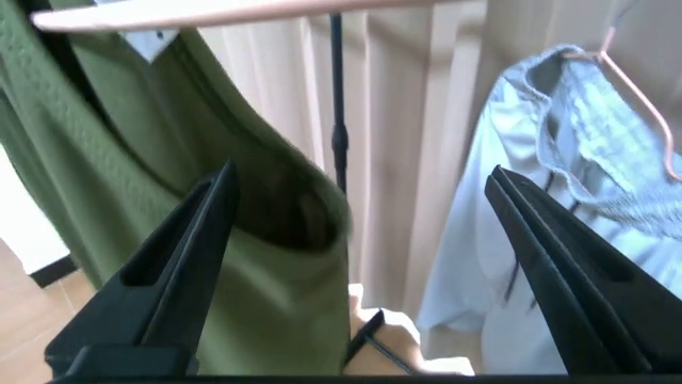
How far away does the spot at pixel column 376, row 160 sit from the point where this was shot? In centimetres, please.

85.0 centimetres

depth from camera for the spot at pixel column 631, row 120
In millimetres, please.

330 millimetres

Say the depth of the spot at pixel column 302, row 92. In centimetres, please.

87.9 centimetres

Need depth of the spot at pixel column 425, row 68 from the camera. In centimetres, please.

62.1 centimetres

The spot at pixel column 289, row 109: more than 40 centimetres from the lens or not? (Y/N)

Y

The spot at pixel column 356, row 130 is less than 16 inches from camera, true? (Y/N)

N

